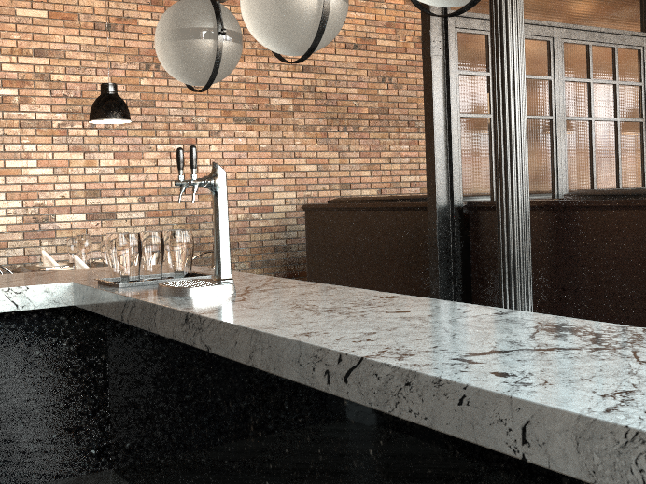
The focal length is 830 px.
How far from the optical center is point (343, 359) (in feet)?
5.88

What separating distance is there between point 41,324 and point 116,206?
4.34 m

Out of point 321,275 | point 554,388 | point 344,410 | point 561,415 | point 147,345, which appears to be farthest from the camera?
point 321,275

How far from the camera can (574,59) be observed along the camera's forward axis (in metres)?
6.42

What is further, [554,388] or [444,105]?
[444,105]

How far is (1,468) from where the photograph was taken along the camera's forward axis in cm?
362

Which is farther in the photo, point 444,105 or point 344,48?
point 344,48

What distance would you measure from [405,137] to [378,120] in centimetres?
43

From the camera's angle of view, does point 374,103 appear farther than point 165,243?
Yes

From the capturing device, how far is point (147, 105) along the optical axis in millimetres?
8032

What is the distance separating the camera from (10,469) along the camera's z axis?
11.9 ft

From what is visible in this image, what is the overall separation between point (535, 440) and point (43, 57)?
23.3 feet

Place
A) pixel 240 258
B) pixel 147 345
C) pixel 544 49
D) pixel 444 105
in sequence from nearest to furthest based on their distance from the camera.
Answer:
pixel 147 345 < pixel 444 105 < pixel 544 49 < pixel 240 258

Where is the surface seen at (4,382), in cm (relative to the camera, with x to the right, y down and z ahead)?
(-138, 61, 361)

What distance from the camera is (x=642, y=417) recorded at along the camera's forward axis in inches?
48.1

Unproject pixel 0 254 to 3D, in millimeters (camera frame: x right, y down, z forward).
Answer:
(-2869, 107, 7355)

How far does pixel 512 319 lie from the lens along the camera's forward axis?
216cm

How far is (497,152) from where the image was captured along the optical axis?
4.96 meters

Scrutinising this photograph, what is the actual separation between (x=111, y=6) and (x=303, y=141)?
8.07 ft

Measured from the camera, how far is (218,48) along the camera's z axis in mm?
3010

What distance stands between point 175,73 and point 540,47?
3.91 m

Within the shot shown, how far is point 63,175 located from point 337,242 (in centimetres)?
265

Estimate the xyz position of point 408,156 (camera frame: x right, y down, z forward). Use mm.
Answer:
(1011, -1018, 9770)
